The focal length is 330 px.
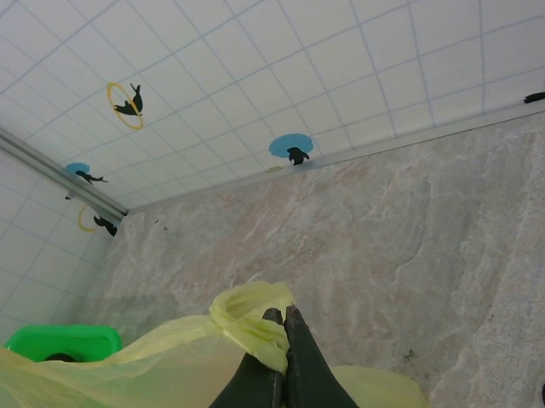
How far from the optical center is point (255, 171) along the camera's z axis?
716 millimetres

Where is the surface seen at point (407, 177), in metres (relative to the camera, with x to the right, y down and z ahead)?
(0.196, -0.041, 0.495)

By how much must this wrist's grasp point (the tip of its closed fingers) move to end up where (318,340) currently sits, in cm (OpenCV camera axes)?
(5.3, 14.1, 33.5)

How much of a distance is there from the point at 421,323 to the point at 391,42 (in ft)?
1.181

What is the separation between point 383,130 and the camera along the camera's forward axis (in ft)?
1.870

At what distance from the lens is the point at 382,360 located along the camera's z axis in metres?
0.377

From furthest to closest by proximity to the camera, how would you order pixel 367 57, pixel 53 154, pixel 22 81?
pixel 53 154
pixel 22 81
pixel 367 57

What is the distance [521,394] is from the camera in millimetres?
302

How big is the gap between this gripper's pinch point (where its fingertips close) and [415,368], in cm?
33.3

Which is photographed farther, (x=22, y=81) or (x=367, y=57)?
(x=22, y=81)

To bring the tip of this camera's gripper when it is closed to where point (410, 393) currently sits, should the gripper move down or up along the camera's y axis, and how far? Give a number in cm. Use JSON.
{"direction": "down", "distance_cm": 16.1}

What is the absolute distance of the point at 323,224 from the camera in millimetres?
529

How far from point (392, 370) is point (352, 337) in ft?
0.194

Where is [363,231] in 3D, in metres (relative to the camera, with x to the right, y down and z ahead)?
(0.127, 0.039, 0.484)

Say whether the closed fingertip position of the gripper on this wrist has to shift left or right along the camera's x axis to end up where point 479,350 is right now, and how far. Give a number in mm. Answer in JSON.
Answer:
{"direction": "right", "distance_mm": 205}

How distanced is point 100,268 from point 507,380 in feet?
2.696

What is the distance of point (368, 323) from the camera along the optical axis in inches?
16.06

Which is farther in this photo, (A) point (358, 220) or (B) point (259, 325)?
(A) point (358, 220)

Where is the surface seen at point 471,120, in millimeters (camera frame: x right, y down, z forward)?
(299, -129, 505)

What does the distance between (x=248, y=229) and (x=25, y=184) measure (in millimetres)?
557

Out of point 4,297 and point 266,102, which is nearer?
point 266,102

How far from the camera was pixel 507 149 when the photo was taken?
1.432 feet

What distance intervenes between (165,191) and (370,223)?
549 mm

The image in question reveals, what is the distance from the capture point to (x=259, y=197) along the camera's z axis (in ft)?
2.119

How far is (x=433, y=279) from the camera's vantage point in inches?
15.63

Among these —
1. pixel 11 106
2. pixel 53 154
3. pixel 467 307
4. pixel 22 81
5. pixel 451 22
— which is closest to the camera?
pixel 467 307

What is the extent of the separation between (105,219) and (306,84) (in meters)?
0.693
